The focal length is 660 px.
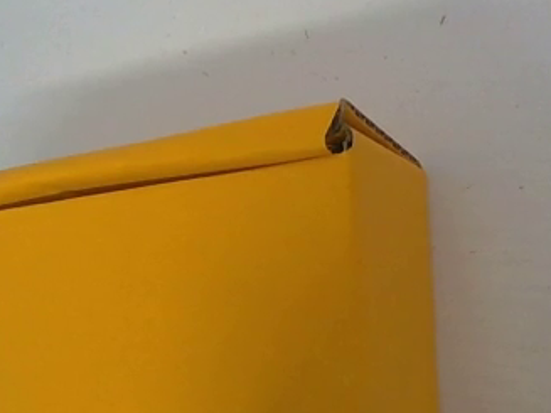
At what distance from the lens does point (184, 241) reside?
94 mm

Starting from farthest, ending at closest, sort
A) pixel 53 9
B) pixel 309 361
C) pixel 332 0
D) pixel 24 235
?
pixel 53 9, pixel 332 0, pixel 24 235, pixel 309 361

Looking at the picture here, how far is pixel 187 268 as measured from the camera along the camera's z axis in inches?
3.67

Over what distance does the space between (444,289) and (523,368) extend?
0.020m

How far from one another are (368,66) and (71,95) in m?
0.079

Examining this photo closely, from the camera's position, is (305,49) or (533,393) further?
(305,49)

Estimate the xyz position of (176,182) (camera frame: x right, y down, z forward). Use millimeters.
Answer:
(-14, -3, 96)

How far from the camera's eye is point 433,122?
125mm

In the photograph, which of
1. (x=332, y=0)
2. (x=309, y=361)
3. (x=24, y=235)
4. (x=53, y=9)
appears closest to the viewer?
(x=309, y=361)

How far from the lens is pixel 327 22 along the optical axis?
13.9 centimetres

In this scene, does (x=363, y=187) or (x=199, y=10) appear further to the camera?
(x=199, y=10)

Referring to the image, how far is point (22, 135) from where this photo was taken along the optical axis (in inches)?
6.92

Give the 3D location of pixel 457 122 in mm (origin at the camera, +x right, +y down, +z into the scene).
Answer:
(34, -16, 123)

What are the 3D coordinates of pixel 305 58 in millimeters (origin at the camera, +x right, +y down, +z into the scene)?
(7, -31, 140)

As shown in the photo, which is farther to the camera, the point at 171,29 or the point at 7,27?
the point at 7,27

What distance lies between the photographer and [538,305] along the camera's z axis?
111mm

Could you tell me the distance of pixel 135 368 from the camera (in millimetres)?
95

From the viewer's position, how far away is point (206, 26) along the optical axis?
0.502 ft

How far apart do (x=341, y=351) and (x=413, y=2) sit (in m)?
0.078

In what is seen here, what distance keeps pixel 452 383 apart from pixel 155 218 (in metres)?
0.061

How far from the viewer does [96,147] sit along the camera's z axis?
0.163 metres

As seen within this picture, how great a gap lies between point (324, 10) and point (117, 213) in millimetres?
66

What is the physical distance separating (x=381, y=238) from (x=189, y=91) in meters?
0.076
